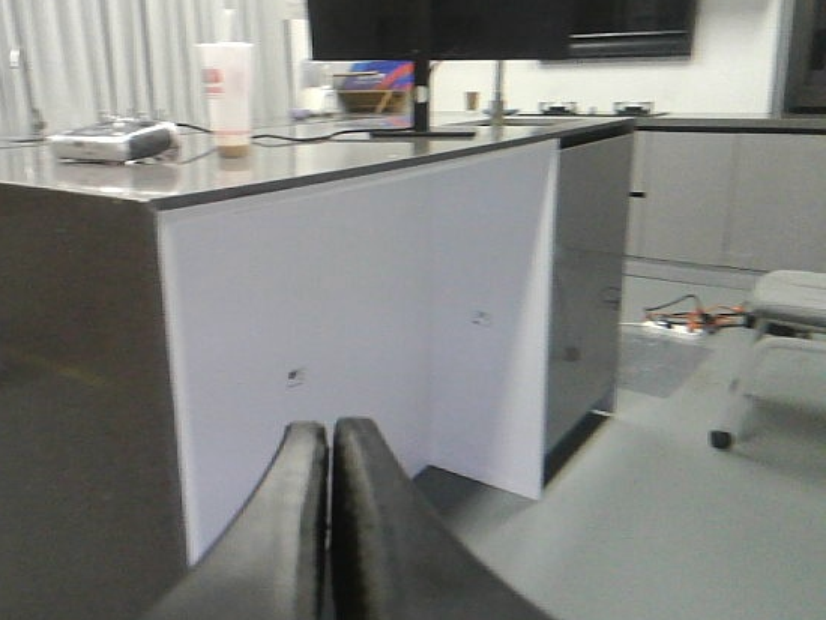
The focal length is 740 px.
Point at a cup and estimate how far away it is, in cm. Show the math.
Pixel: (227, 90)
Opposite edges: (208, 99), (251, 99)
Span in pixels = 251 - 208 = 43 px
Physical span ≈ 7.3 cm
Distance from the camera = focal length × physical span / span in pixels = 740 × 7.3 / 43 = 125.6 cm
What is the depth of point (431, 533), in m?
0.085
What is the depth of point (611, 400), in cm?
238.6
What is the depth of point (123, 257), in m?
0.848
